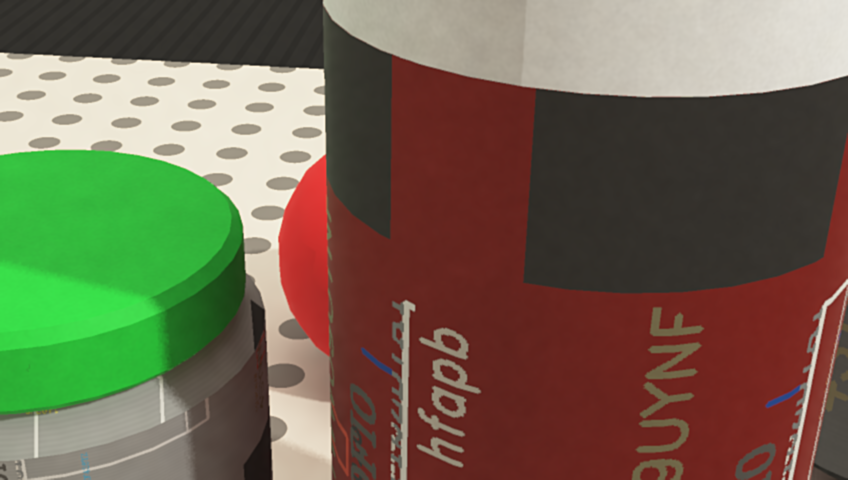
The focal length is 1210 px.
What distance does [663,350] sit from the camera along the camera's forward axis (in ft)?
0.550

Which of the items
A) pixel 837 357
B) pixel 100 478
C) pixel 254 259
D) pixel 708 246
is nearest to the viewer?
pixel 708 246

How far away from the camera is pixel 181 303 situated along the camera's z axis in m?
0.196

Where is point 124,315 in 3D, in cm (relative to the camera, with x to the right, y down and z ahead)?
(-4.7, 1.2, 19.0)

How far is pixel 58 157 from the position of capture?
0.242 meters

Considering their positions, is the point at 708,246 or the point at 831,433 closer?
the point at 708,246

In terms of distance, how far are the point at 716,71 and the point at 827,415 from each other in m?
0.196

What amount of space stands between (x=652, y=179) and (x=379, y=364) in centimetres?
5.5

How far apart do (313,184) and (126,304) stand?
156 mm

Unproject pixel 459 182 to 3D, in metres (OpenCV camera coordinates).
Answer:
(0.005, -0.008, 0.163)

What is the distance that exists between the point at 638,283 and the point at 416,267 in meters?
0.032

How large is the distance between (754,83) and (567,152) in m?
0.025

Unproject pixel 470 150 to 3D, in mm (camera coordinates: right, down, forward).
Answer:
(6, -12, 160)

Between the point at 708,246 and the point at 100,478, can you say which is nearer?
the point at 708,246

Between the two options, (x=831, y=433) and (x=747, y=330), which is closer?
(x=747, y=330)

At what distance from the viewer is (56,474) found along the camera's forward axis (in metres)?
0.191

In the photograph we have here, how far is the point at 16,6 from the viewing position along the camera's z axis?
3020mm

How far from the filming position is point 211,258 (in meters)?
0.205

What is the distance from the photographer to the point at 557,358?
16.9 cm

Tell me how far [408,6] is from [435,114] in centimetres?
1.5

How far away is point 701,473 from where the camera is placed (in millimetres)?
180

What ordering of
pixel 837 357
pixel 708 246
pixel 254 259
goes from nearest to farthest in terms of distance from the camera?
pixel 708 246
pixel 837 357
pixel 254 259

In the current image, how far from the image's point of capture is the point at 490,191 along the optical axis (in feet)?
0.528
